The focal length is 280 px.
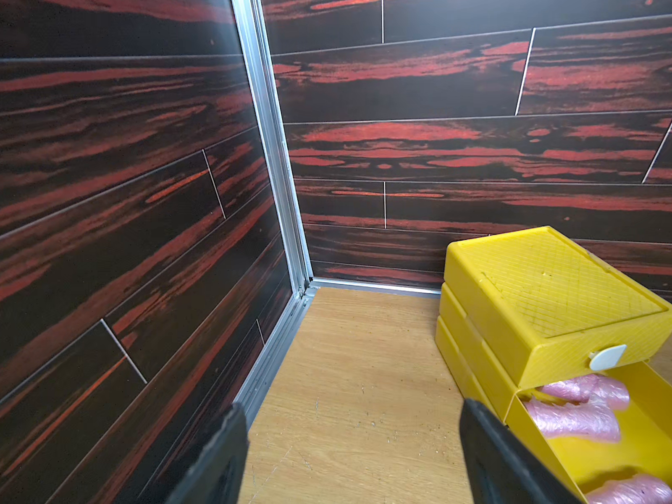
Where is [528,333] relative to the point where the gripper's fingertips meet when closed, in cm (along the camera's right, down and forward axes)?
(20.5, 3.2, 20.1)

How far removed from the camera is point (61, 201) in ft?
0.925

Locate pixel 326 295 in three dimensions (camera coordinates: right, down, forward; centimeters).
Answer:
(-2.1, 10.5, 71.5)

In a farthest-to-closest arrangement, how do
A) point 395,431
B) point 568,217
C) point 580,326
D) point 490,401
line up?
point 568,217 → point 395,431 → point 490,401 → point 580,326

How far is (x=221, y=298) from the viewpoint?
50.3 centimetres

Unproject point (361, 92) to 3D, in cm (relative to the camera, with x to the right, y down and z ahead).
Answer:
(4.8, -26.9, 51.0)

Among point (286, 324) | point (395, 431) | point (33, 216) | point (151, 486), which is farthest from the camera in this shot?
point (286, 324)

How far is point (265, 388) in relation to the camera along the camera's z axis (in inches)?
21.14

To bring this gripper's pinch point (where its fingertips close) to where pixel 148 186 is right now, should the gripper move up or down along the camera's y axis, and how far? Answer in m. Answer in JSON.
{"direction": "up", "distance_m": 0.127}

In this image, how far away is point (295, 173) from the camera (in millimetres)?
636

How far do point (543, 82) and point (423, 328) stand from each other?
45.6 centimetres

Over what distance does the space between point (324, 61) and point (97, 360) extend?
0.523m

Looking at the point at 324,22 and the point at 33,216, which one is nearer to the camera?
the point at 33,216

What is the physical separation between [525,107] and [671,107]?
0.647ft

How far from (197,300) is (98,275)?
14.9cm

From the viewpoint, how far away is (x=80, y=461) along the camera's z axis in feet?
1.027

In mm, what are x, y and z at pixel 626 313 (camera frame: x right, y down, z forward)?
(323, 64, 296)

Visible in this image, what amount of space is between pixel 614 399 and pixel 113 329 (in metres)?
0.607

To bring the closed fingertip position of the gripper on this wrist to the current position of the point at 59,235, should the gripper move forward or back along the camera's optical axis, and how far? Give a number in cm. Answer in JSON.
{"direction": "forward", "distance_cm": 18.8}

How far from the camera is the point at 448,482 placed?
1.244 ft

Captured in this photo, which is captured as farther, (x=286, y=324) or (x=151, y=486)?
(x=286, y=324)

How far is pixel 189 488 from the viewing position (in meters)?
0.067

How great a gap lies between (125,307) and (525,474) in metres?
0.410

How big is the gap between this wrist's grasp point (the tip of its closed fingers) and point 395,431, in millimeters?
420

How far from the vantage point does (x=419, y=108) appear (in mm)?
496

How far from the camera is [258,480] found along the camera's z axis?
413 millimetres
